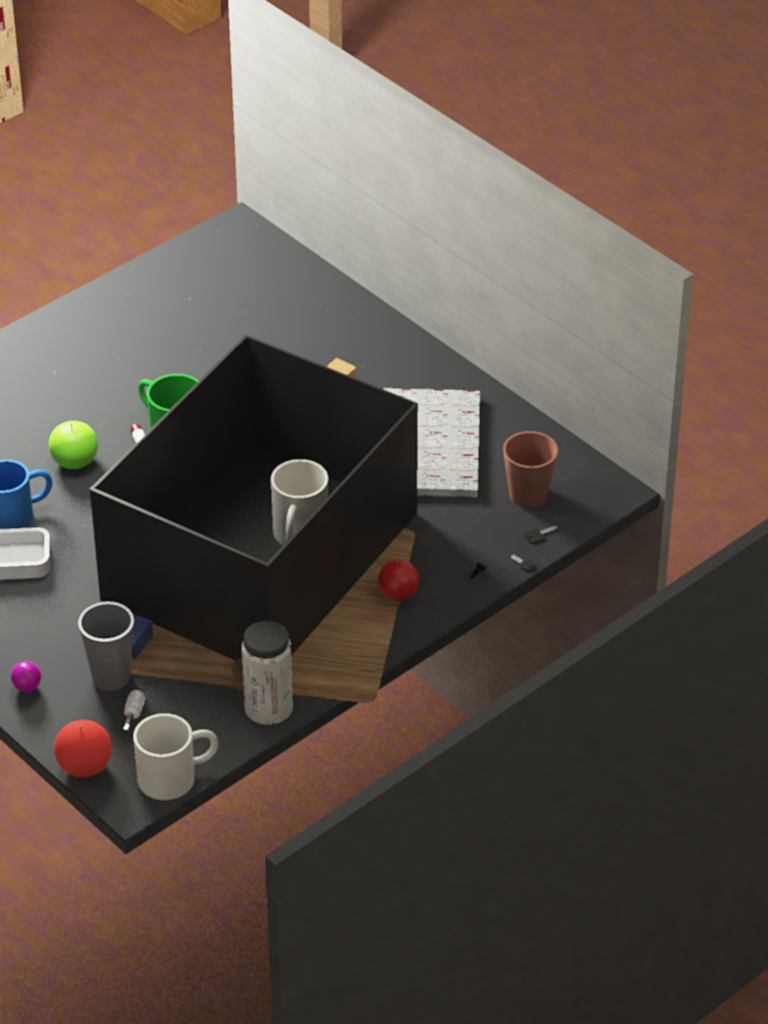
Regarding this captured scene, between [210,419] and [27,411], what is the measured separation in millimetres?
371

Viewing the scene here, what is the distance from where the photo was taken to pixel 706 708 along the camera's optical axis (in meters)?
4.206

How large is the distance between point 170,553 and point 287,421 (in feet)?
1.339

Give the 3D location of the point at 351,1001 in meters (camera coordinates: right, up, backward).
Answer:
(-0.043, -0.651, -3.937)

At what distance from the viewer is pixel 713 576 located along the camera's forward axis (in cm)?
401.4

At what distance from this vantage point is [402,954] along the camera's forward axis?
396.6cm

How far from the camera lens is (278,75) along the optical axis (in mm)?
4755

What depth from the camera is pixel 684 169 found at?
21.169 feet

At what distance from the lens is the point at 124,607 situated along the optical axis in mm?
4151

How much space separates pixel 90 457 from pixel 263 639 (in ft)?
1.930

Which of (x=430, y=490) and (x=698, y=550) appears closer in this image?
(x=430, y=490)

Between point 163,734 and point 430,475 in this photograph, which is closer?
point 163,734

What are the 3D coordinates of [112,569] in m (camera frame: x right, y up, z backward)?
(-0.390, -0.083, -4.259)

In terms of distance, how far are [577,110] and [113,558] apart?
268.9 cm

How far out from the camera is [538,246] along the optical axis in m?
4.428

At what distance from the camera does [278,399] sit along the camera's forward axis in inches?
175.77

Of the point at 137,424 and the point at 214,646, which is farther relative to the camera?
the point at 137,424
